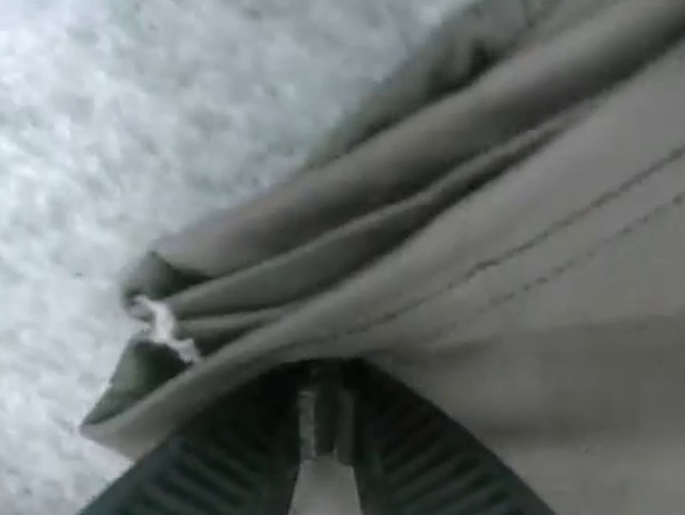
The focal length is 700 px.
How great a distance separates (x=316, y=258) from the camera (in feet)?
0.402

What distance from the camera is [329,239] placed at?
0.397 ft

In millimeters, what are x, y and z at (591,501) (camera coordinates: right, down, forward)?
(53, 52, 151)

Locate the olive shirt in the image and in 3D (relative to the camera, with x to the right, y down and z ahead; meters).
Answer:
(616, 270), at (0.050, 0.002, 0.128)

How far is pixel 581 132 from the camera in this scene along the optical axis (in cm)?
11.2

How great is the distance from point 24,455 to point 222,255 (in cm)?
7.0

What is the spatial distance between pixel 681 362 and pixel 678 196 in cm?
3.6

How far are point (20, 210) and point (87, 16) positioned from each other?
0.038 meters

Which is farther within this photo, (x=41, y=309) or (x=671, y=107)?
(x=41, y=309)

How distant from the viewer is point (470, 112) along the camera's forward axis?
0.111m

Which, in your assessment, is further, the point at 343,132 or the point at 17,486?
the point at 17,486

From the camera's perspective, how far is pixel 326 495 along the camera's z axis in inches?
5.67

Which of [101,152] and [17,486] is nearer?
[101,152]

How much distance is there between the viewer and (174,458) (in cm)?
10.0

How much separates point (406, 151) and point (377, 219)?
0.043 feet

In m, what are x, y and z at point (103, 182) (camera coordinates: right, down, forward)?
(-0.042, -0.013, 0.125)

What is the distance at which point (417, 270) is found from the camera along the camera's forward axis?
12.2 cm

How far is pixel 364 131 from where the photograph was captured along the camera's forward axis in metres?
0.115
